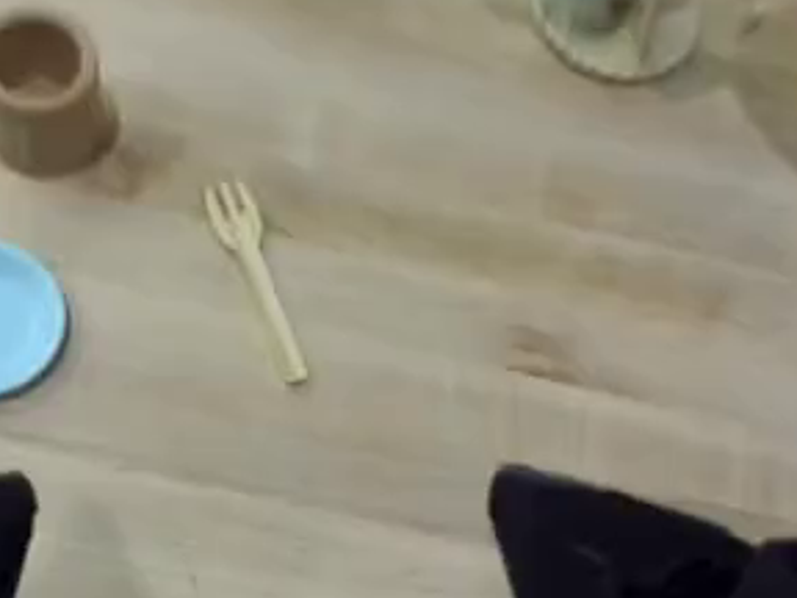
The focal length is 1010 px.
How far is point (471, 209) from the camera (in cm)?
53.6
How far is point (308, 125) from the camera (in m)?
0.539
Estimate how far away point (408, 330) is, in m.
0.510
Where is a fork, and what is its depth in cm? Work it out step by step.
Location: (236, 225)
Edge pixels: (224, 184), (291, 384)
Apparent size = √((291 - 224)² + (384 - 184)²) = 211 px
Actual size ≈ 11.0 cm
Distance = focal length × actual size / apparent size = 1010 × 11.0 / 211 = 52.7 cm
